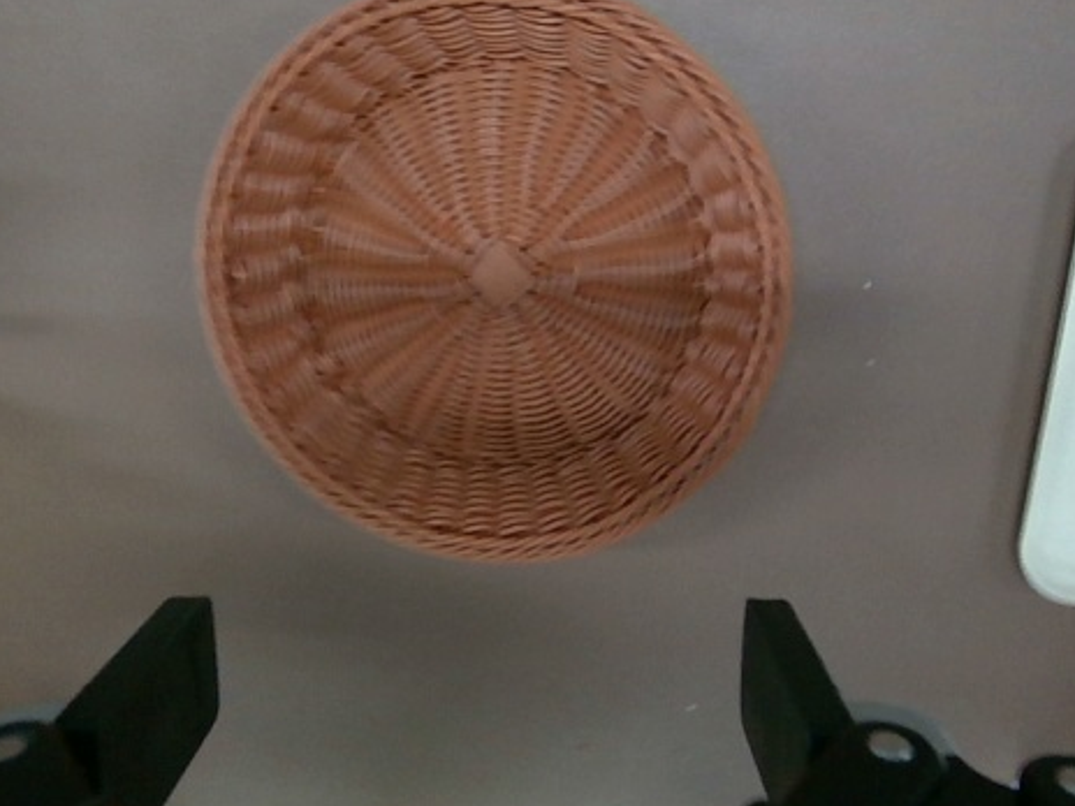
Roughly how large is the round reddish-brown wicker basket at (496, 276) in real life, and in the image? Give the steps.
Physical span ~ 28.8 cm
Edge pixels: (284, 53), (705, 474)
Span in the image = sqrt((705 - 284)**2 + (474 - 53)**2) = 595 px
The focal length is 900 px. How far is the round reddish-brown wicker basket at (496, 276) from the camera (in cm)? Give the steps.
Depth = focal length * physical span / span in the image = 900 * 28.8 / 595 = 43.6 cm
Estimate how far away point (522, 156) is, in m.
0.467
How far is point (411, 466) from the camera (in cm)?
49.5
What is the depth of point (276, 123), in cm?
44.1
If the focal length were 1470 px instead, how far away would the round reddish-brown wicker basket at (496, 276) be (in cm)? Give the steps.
Depth = focal length * physical span / span in the image = 1470 * 28.8 / 595 = 71.2 cm
